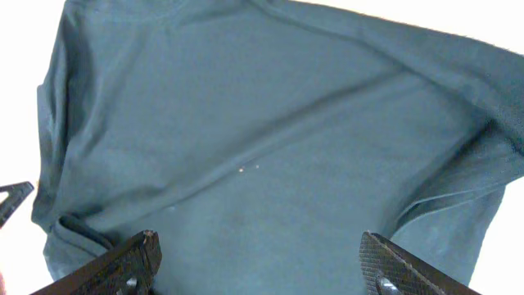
Question: Is the gap between the fingertips and the dark fabric located at (x=266, y=127) smaller than 44 cm?
Answer: Yes.

